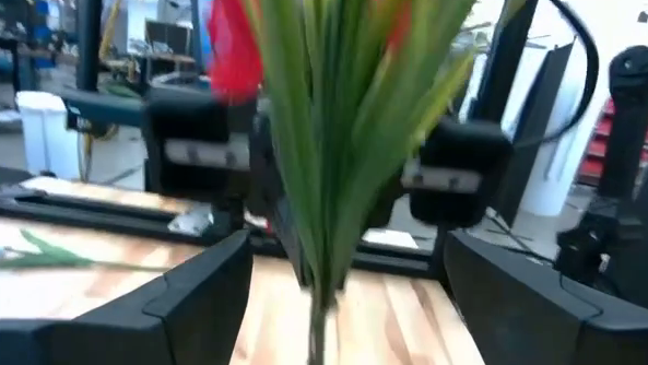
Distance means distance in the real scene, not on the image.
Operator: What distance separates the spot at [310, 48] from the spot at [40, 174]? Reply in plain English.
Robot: distance from the spot at [310, 48] to the spot at [40, 174] is roughly 348.1 cm
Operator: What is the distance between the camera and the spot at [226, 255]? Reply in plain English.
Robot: Relative to the camera, the spot at [226, 255] sits at a depth of 8.5 cm.
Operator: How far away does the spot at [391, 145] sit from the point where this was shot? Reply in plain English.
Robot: The estimated depth of the spot at [391, 145] from the camera is 9.4 cm.
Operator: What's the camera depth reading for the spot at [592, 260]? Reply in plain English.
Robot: The spot at [592, 260] appears at a camera distance of 57.8 cm.
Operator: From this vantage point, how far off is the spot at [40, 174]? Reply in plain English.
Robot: In this image, the depth of the spot at [40, 174] is roughly 274.6 cm.
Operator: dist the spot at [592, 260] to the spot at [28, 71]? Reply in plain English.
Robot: The estimated distance from the spot at [28, 71] to the spot at [592, 260] is 489.4 cm.
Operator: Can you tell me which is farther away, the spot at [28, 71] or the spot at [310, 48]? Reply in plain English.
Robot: Of the spot at [28, 71] and the spot at [310, 48], the one farther from the camera is the spot at [28, 71].
